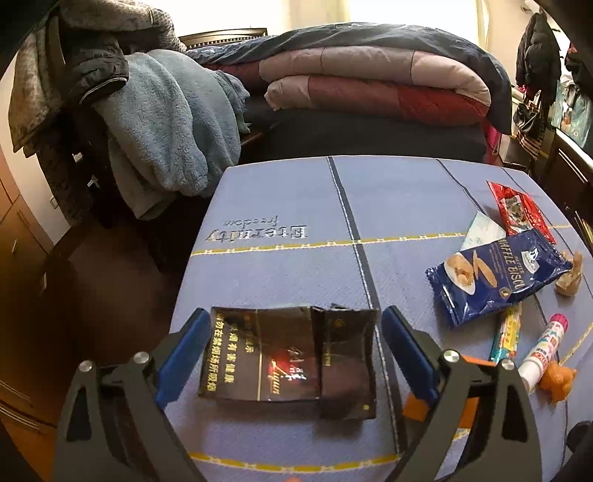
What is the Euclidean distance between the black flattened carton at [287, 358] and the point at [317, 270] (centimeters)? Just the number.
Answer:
7.8
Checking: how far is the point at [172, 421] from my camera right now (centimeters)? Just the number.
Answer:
9.4
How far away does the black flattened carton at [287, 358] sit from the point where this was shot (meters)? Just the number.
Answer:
0.100
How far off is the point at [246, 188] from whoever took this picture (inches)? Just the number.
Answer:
9.8
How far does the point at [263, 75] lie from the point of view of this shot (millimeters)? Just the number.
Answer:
506
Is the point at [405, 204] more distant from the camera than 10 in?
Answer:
no
